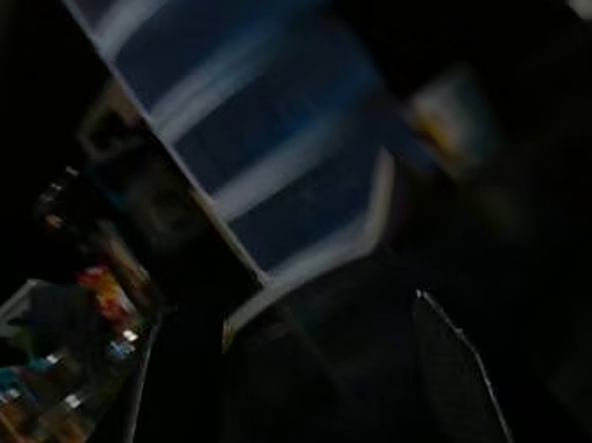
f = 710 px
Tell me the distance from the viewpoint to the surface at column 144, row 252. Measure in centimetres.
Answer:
about 95.8 centimetres
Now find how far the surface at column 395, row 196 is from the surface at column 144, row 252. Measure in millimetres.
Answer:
about 485 millimetres
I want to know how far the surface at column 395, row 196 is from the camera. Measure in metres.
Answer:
about 0.573 metres
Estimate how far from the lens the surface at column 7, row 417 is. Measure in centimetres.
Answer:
about 76.8 centimetres
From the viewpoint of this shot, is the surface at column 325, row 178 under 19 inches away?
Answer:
no
